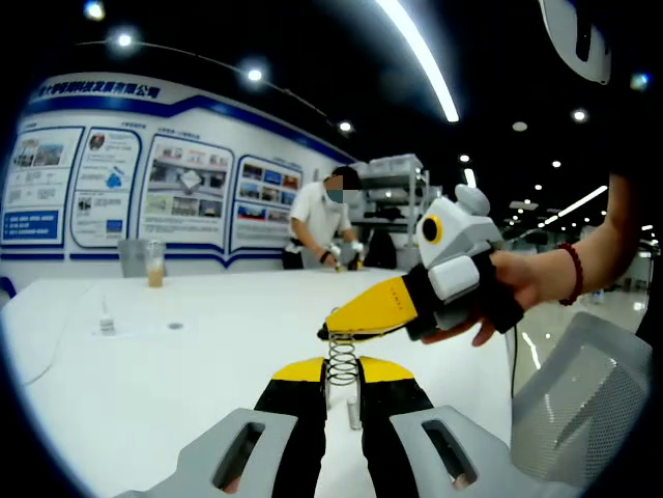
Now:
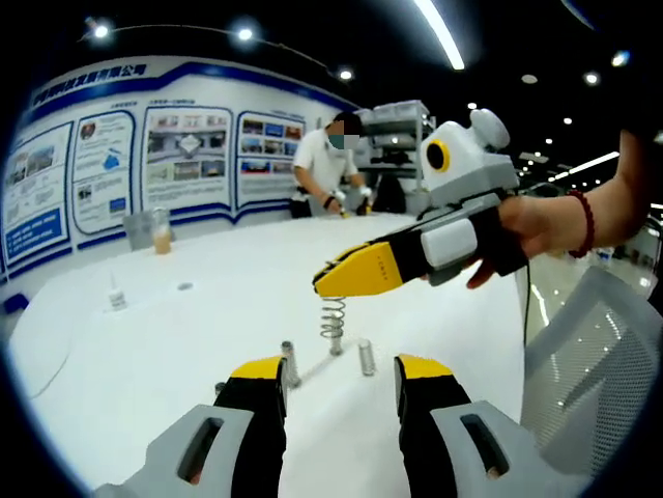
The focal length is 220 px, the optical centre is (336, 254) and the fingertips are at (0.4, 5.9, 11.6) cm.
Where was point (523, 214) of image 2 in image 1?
[513, 268]
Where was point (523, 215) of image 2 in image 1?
[513, 269]
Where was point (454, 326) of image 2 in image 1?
[444, 380]
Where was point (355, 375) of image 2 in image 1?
[344, 429]
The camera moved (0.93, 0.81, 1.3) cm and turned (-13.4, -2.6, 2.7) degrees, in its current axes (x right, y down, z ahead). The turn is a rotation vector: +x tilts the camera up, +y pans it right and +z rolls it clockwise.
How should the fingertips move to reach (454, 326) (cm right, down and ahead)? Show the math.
In image 1: (444, 380)
Lens distortion: too large to triangulate
Depth by eye ≈ 29.5 cm
Right of the camera ≈ 18.4 cm
Down from the camera ≈ 11.2 cm
Offset = (right, down, depth) - fingertips = (18.4, 11.2, 29.5) - (0.4, 5.9, 11.6) = (18.0, 5.3, 17.9) cm
Between the fingers? no
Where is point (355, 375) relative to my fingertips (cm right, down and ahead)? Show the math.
In image 1: (344, 429)
Lens distortion: too large to triangulate
Depth by eye ≈ 21.9 cm
Right of the camera ≈ 2.2 cm
Down from the camera ≈ 13.5 cm
Offset = (right, down, depth) - fingertips = (2.2, 13.5, 21.9) - (0.4, 5.9, 11.6) = (1.8, 7.6, 10.3) cm
Between the fingers? no
